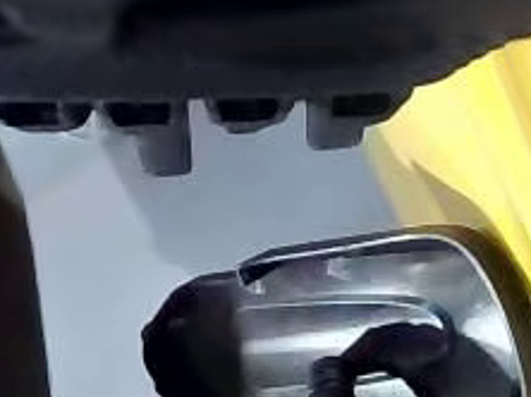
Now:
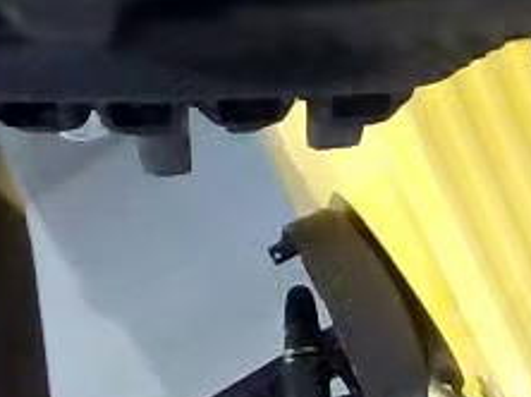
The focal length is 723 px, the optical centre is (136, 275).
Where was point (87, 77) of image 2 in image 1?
on the gripper
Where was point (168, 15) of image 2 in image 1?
on the gripper
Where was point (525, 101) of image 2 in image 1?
out of view
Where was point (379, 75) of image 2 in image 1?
on the gripper
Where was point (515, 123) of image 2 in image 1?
out of view
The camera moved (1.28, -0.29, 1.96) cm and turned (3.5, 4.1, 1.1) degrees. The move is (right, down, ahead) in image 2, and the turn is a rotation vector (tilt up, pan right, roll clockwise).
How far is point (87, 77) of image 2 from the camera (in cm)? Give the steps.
In image 1: it moves with the camera, so can't triangulate
Depth by eye ≈ 7.0 cm
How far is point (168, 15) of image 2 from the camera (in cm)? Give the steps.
In image 1: it moves with the camera, so can't triangulate
Depth by eye ≈ 6.1 cm
